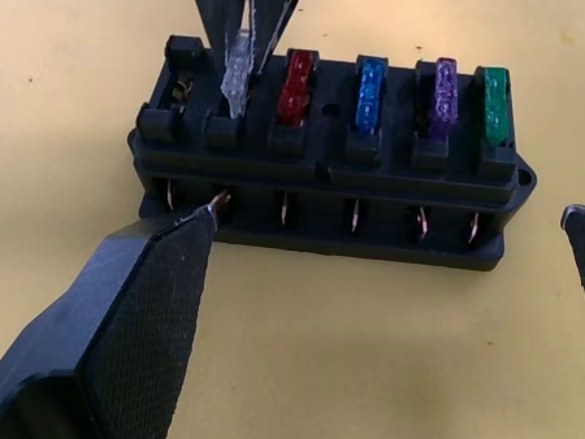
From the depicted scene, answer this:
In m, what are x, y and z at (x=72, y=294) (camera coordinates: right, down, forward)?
(-0.028, 0.009, 0.069)

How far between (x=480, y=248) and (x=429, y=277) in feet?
0.052

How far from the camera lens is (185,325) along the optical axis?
88 mm

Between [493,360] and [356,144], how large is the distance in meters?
0.063

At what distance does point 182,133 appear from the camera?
0.124m

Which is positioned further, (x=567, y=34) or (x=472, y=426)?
(x=567, y=34)

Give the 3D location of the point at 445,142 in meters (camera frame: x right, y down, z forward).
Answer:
(0.036, -0.018, 0.116)

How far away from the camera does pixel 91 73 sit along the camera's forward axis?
167 mm

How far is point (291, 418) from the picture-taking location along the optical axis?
120 millimetres

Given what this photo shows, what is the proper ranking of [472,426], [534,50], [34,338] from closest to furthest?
[34,338] < [472,426] < [534,50]

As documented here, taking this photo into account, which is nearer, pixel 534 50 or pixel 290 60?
pixel 290 60

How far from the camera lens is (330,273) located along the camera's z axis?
0.139 m

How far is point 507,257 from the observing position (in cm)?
13.9

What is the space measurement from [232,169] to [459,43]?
0.341 feet

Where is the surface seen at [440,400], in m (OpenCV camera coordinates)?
(0.035, 0.043, 0.120)

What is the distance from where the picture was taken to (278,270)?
0.139 meters

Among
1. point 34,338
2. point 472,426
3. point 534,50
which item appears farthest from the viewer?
point 534,50

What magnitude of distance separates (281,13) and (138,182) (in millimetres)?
68

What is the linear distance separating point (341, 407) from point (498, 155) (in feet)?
0.226

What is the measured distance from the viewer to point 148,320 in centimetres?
7.4

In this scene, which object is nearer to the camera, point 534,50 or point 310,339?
point 310,339

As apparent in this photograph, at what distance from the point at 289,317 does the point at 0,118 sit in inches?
4.21

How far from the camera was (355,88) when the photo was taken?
0.127 m
